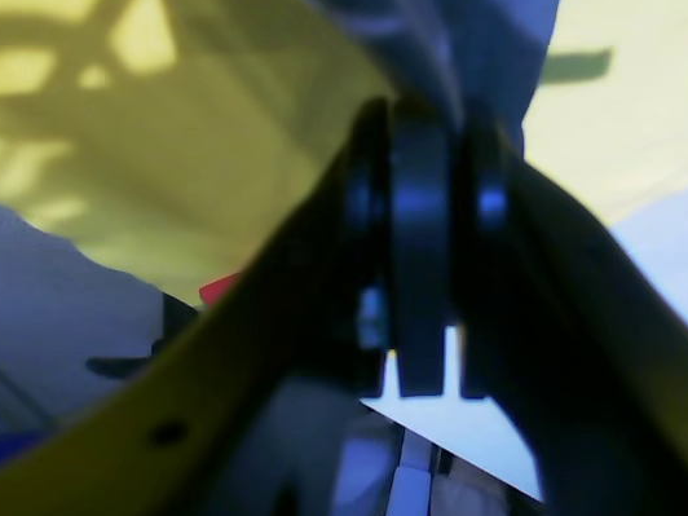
### From the camera, how far is pixel (673, 114)? Reply in plain English.
The camera's distance to pixel (673, 114) comes out to 22.8cm.

### Estimate the camera's range to pixel (64, 166). Reply in plain English.
Pixel (64, 166) lies at roughly 21.1cm from the camera.

### From this vantage point, how far off is pixel (172, 17)? Reply in plain English.
In this image, the depth of pixel (172, 17) is roughly 17.4cm.

### Which lies at a shorter distance from the camera: pixel (141, 1) or pixel (176, 104)? Reply in plain English.
Comparing pixel (141, 1) with pixel (176, 104), the nearer to the camera is pixel (141, 1).

### Looking at this photo, what's the depth of pixel (267, 93)? Reply in plain English.
Measured from the camera, pixel (267, 93) is 19.9cm away.

